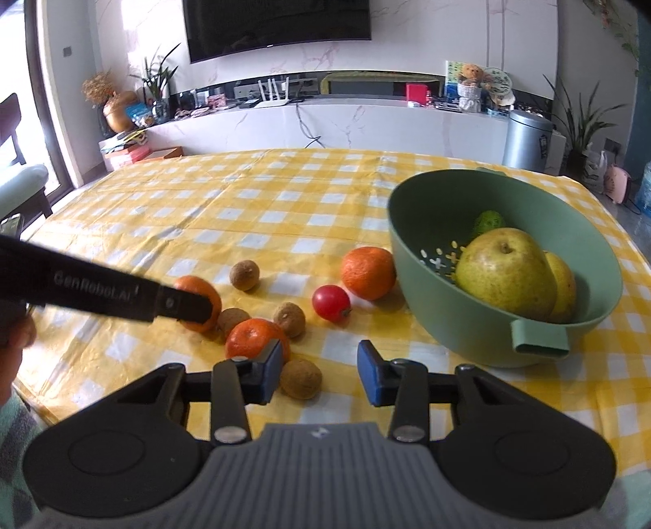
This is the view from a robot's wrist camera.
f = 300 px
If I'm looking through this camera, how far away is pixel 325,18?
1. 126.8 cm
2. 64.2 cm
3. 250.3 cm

1. 126.8 cm

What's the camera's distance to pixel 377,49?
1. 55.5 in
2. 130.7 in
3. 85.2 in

1. 55.5 in

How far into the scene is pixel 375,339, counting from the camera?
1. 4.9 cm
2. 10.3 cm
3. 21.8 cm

3. 21.8 cm

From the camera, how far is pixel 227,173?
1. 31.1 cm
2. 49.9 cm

2. 49.9 cm

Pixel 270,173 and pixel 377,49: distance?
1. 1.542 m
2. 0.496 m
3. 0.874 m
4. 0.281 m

1. 1.542 m

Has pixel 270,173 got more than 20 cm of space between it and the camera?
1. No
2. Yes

2. Yes

